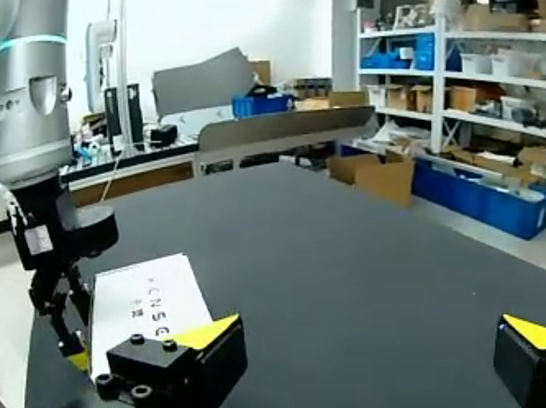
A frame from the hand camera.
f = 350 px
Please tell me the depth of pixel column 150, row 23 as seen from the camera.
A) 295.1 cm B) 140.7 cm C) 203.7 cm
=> A
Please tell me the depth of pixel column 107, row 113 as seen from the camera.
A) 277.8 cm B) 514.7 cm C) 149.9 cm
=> C
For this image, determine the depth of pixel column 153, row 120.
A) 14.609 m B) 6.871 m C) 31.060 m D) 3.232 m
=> D
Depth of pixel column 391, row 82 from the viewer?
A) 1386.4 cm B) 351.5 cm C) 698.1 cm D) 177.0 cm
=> B
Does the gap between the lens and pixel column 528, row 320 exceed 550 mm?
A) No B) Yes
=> A
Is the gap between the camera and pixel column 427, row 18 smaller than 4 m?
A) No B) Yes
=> B
